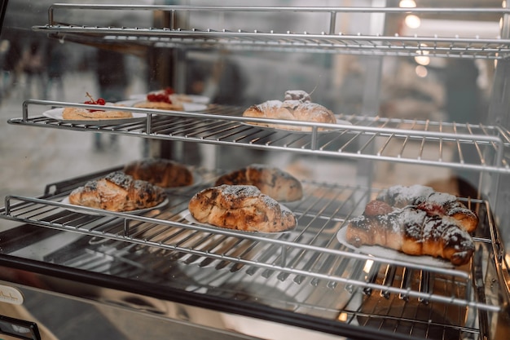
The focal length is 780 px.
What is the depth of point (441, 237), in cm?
90.7
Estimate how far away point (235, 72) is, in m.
1.252
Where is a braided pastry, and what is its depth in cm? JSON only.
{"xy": [240, 209], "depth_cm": 103.6}
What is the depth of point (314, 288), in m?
0.963
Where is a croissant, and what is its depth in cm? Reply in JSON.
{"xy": [411, 231], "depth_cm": 91.6}
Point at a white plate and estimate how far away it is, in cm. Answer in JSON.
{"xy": [393, 253], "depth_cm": 91.9}
